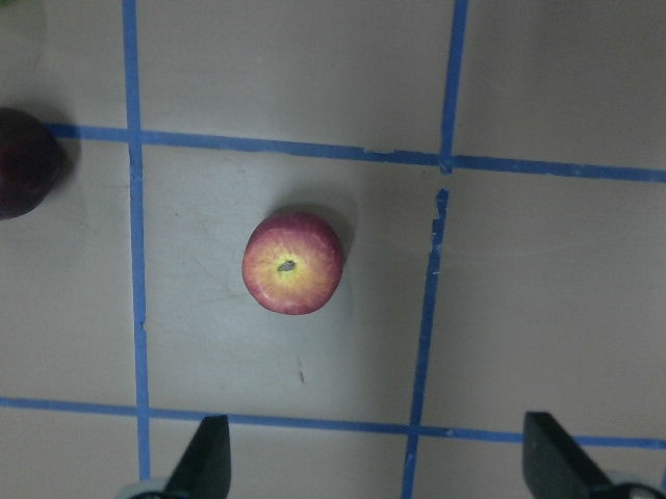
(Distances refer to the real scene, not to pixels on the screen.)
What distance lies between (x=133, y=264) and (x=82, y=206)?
2.34 inches

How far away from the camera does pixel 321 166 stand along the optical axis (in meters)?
0.370

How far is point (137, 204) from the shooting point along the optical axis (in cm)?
37.8

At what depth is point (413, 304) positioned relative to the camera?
40.0 cm

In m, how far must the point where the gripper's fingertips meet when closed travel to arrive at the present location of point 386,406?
0.280

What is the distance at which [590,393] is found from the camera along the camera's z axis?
422 millimetres

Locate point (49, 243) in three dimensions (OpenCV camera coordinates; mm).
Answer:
(-232, -4, 386)

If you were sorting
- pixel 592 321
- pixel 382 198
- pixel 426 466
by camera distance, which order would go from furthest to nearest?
1. pixel 426 466
2. pixel 592 321
3. pixel 382 198

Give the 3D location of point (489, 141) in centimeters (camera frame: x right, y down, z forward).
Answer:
(11.5, -8.1, 36.4)

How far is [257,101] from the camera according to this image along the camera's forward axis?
35.6cm

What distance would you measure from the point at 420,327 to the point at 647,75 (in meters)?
0.255

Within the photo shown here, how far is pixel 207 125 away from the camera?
36.1 cm

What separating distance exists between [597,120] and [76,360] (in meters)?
0.465

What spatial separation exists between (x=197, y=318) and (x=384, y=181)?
0.192 metres

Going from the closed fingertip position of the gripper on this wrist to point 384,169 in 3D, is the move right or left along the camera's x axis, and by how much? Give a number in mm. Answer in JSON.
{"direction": "right", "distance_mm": 24}

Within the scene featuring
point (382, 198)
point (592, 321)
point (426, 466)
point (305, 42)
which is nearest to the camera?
point (305, 42)

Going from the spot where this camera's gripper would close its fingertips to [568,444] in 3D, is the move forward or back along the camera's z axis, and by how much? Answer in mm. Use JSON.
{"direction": "back", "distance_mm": 37}

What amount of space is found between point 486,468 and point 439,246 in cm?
21.9

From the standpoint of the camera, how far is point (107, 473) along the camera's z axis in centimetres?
44.6

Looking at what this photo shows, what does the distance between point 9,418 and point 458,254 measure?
42.1 centimetres

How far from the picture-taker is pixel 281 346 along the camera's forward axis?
1.350 ft

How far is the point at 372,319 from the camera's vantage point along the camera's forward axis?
1.327 ft

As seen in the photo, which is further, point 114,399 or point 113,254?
point 114,399

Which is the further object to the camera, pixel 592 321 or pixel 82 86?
pixel 592 321

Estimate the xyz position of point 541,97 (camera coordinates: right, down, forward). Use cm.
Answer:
(15.0, -11.2, 35.5)

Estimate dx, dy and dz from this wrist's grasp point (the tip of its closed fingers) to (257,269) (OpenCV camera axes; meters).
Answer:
(-0.068, -0.044, 0.176)

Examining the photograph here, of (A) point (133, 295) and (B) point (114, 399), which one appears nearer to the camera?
(A) point (133, 295)
